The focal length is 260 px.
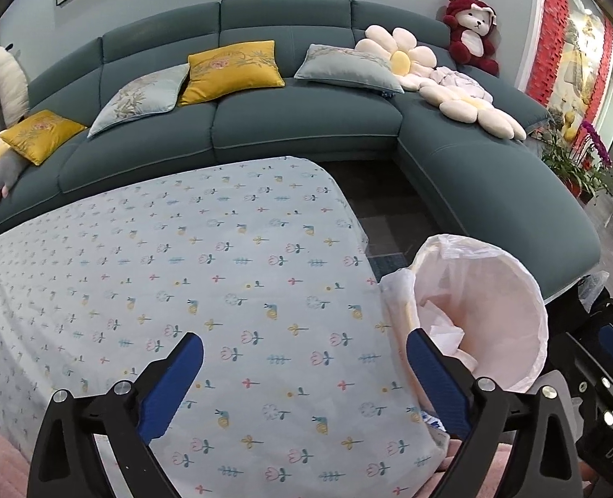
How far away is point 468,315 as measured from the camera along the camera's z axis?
1.336ft

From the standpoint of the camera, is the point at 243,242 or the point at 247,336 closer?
the point at 247,336

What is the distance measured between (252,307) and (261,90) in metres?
0.893

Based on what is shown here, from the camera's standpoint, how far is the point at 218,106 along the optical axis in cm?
83.5

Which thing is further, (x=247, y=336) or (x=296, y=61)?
(x=296, y=61)

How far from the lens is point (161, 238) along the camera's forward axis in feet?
1.161

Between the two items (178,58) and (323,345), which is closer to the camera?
(323,345)

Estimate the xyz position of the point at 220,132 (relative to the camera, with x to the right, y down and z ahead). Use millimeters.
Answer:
(-285, -392, 769)

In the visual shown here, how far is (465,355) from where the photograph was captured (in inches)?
13.23

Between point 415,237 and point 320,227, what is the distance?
726 millimetres

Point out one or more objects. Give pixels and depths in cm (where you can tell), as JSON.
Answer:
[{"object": "bin", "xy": [507, 287], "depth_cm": 32.4}, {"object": "red plush bear", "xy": [471, 30]}, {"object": "teal corner sofa", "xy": [302, 122], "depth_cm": 80.2}, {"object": "table", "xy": [201, 252], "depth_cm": 33.9}]

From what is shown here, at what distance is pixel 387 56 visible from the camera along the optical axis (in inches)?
40.77

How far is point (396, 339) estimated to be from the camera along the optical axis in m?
0.267

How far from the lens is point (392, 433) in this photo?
0.201m

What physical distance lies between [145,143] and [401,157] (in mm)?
938

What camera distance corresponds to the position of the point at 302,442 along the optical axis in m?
0.197

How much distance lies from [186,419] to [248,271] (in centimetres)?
19.6

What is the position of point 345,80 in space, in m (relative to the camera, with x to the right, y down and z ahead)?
(0.153, -0.663, 0.852)
